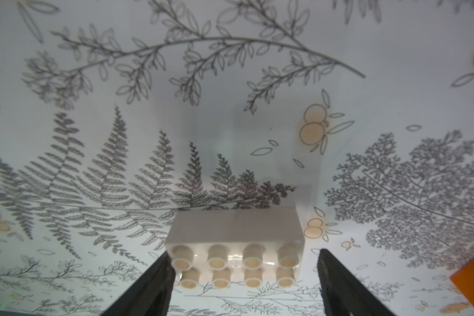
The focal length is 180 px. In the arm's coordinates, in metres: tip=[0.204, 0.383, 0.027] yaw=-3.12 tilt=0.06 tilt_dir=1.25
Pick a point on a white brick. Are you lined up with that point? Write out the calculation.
White brick: at (234, 234)
Where the gripper would land: (245, 259)
Offset right in the picture ≈ -0.006 m
Offset up in the picture ≈ 0.021 m
Picture right, in the arm's axes = (cos(yaw), sin(yaw)) = (cos(-3.12), sin(-3.12)) = (-1.000, -0.022)
Picture up, in the arm's axes = (-sin(yaw), cos(yaw)) = (0.022, -1.000)
Move = offset right * picture right + offset up * picture up = -0.006 * (-1.000, -0.022) + 0.021 * (0.022, -1.000) = (0.006, -0.021) m
Goal = tip + move = (0.204, 0.383) + (0.006, -0.021) = (0.210, 0.362) m
Distance to move = sqrt(0.006^2 + (-0.021)^2) = 0.022 m
Lined up (within 0.02 m)? 0.022 >= 0.02, so no
